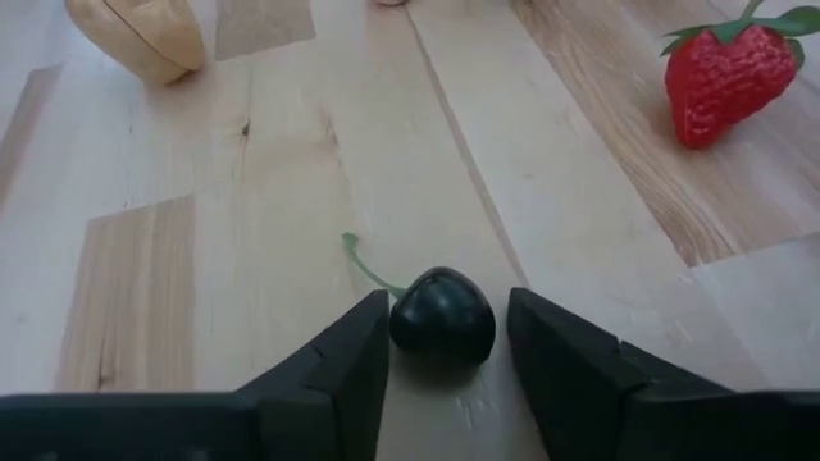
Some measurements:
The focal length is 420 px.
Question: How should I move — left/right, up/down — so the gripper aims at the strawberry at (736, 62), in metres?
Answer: right 0.083, up 0.060

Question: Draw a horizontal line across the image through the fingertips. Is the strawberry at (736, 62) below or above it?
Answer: above

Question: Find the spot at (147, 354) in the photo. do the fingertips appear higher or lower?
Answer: higher

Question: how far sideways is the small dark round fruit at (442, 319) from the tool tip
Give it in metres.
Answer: left 0.004

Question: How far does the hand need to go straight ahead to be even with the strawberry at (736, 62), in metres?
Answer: 0.034

